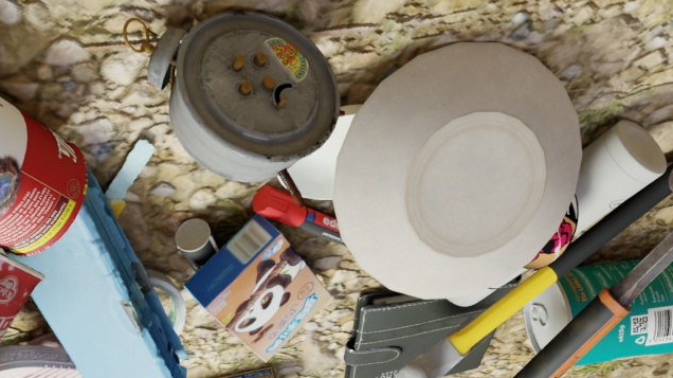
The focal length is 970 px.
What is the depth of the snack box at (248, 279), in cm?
83.1
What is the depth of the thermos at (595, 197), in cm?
82.8
